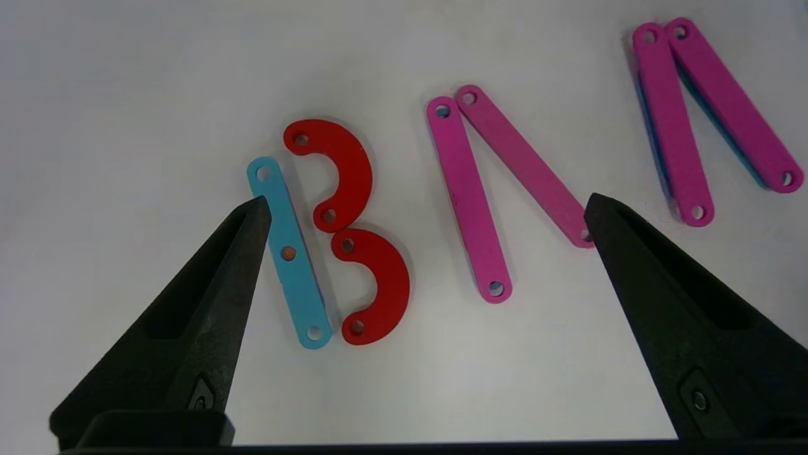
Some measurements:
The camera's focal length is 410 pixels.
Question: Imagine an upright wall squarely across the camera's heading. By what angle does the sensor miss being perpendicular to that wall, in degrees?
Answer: 1

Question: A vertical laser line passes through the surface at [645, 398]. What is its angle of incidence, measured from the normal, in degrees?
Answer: 0

